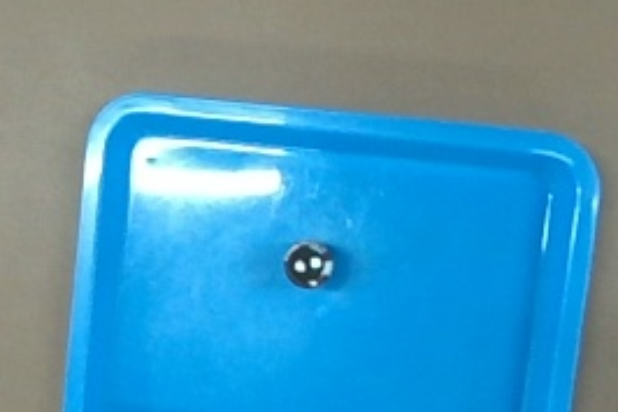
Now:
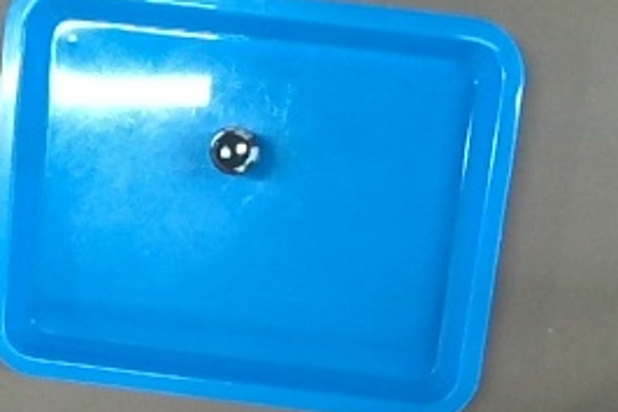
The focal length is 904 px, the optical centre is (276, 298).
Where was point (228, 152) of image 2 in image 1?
[303, 266]
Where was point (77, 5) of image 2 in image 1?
[157, 123]
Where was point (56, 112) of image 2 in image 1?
[135, 224]
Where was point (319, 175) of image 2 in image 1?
[393, 286]
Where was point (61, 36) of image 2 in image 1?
[141, 152]
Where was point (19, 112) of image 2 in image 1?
[99, 225]
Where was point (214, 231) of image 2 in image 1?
[288, 341]
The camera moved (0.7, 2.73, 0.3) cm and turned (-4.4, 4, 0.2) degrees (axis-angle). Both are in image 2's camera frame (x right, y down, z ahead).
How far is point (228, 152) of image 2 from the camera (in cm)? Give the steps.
Match in image 1: (303, 266)
Lens distortion: small
Corrected for the turn = (303, 266) rotated by (4.4, -4, -0.2) degrees = (240, 196)
Disparity in y = 196 - 152 = 44 px
Pixels from centre = 196 - 298 = -102 px
Depth = (focal length × move down - pixels from centre × move ahead) / disparity = (904 × 2.73 - (-102) × 0.3) / 44 = (2467.92 - (-30.6)) / 44 = 2498.52 / 44 = 56.8 cm
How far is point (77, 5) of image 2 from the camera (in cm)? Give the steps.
Match in image 1: (157, 123)
Lens distortion: small
Corrected for the turn = (157, 123) rotated by (4.4, -4, -0.2) degrees = (89, 48)
Disparity in y = 48 - 5 = 43 px
Pixels from centre = 48 - 298 = -250 px
Depth = (focal length × move down - pixels from centre × move ahead) / disparity = (904 × 2.73 - (-250) × 0.3) / 43 = (2467.92 - (-75)) / 43 = 2542.92 / 43 = 59.1 cm
